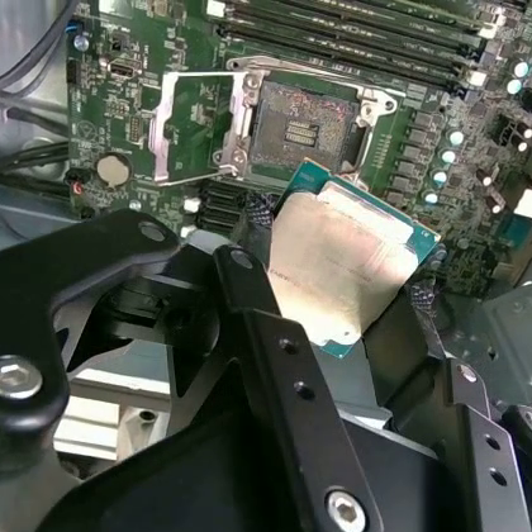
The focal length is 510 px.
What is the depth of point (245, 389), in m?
0.083
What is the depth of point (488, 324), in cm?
31.5
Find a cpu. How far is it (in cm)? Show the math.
Pixel: (338, 260)
Edge pixels: (272, 225), (393, 299)
Apparent span = √((393 − 272)² + (299 − 225)²) = 142 px
Real span ≈ 4.2 cm
Distance from the camera = focal length × real span / apparent span = 510 × 4.2 / 142 = 15.1 cm
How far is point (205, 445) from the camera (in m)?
0.070
